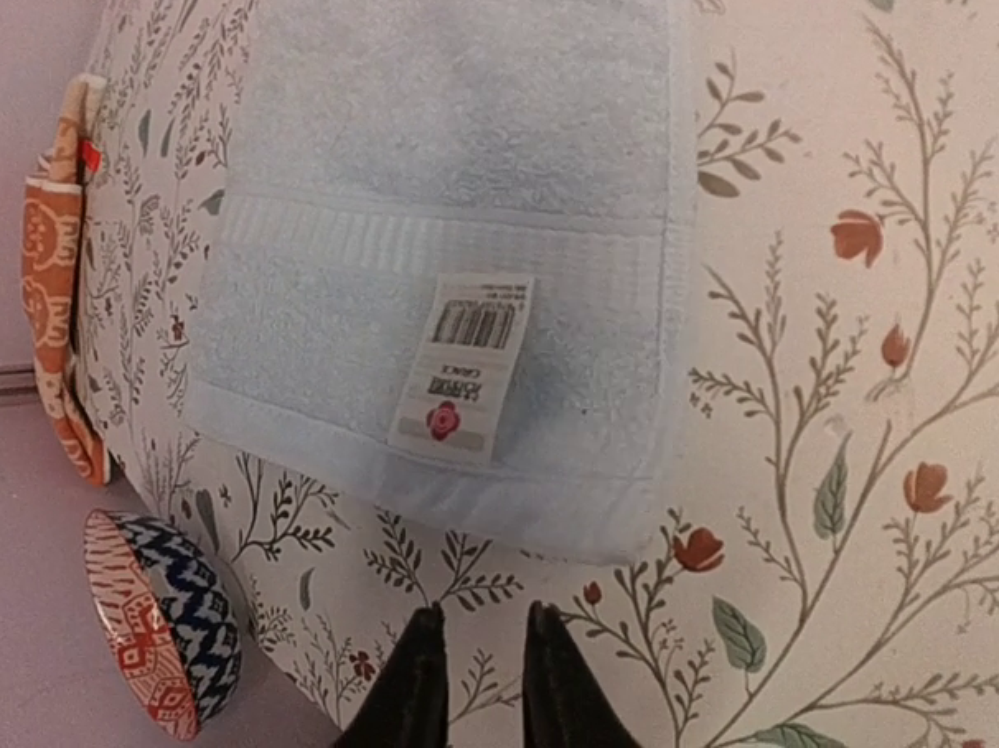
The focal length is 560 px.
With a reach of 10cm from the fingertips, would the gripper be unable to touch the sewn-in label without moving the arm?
no
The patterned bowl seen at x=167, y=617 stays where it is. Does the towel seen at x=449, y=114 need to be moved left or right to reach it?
left
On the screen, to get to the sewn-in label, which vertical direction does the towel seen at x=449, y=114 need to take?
down
